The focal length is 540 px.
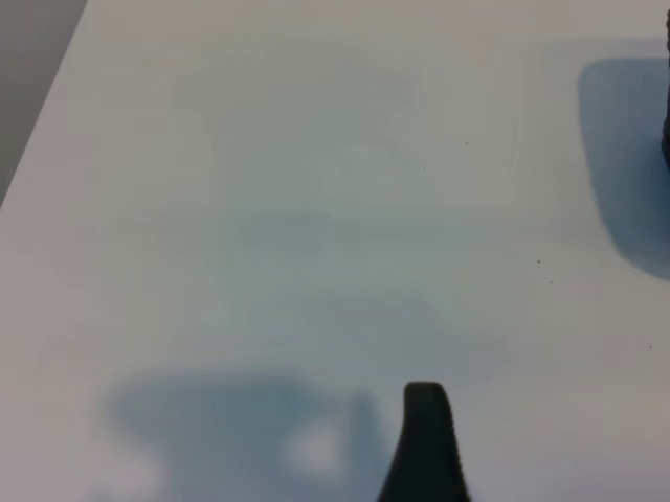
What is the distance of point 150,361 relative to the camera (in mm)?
312

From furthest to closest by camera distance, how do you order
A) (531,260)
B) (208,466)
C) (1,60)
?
(1,60)
(531,260)
(208,466)

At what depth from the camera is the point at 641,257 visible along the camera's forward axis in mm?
345

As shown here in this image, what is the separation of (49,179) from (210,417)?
214mm

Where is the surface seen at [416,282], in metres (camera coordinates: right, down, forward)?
(0.046, 0.029, 0.337)

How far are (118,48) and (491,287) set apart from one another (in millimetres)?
361

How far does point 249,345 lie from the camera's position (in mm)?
316

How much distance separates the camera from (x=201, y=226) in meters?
0.362

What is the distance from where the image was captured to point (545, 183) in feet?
1.241

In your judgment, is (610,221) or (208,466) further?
(610,221)

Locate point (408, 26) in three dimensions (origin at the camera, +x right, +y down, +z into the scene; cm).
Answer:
(5.8, -18.3, 47.2)

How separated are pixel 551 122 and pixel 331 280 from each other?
21.2cm

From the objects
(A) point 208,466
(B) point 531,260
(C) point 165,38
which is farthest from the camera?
(C) point 165,38

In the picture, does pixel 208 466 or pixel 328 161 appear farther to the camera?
pixel 328 161

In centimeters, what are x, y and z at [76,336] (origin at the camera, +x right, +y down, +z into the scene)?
(-15.6, 5.8, 32.1)

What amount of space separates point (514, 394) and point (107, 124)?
34.2 cm

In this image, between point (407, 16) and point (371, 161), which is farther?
point (407, 16)

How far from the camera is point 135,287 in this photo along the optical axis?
33.8 centimetres

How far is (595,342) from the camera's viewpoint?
31.4 cm

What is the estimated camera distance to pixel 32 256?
351 millimetres

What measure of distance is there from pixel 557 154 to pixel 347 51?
19.0 centimetres

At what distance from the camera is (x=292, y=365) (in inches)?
12.17

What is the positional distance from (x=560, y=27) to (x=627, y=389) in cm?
31.7
